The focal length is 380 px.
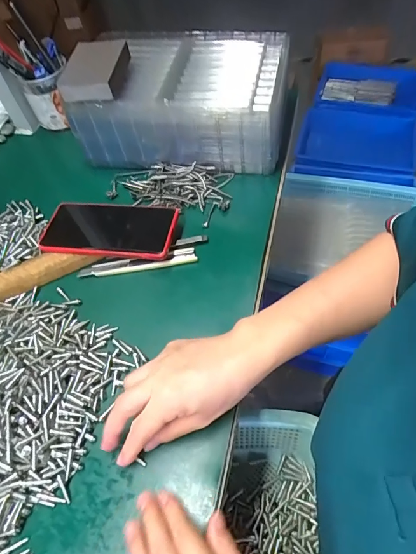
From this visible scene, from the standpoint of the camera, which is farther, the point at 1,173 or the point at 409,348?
the point at 1,173

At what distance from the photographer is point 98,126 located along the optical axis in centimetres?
48.8

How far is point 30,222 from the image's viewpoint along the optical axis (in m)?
0.499

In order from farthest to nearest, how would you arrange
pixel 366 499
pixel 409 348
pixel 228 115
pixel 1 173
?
pixel 1 173 → pixel 228 115 → pixel 409 348 → pixel 366 499

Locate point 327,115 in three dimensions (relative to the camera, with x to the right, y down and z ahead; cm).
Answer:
(43.2, -58.4, 137.7)

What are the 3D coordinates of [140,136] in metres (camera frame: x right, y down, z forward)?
(-0.087, -0.181, 0.490)

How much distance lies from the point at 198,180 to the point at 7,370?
31.6 cm

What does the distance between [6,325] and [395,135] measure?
138.2 centimetres

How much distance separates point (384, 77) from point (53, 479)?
5.688ft

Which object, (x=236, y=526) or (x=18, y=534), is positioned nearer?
(x=18, y=534)

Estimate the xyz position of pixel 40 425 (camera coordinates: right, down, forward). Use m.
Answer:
(-0.153, 0.136, 0.346)

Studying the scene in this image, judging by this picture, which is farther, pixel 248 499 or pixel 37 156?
pixel 37 156

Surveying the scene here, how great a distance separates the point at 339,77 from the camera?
1.555m

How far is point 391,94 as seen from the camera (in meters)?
1.532

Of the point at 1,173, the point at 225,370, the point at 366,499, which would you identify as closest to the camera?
the point at 366,499

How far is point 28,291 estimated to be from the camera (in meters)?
0.447

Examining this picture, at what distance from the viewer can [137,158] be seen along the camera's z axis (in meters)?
0.526

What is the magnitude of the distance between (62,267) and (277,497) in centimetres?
35.8

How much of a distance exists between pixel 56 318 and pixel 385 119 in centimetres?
142.3

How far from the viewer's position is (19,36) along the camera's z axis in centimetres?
53.7

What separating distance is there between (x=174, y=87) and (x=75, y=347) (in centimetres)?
32.9

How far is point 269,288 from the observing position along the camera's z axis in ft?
2.604

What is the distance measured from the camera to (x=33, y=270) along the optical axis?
1.468 ft
